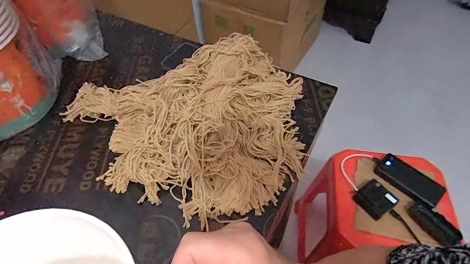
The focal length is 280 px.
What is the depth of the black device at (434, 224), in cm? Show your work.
Edge pixels: (413, 202), (460, 243)
Physical size ≈ 14.2 cm
Size in the image = √((460 − 413)² + (243 − 202)²) = 62 px
Distance = focal length × physical size / size in the image = 280 × 14.2 / 62 = 64.1 cm
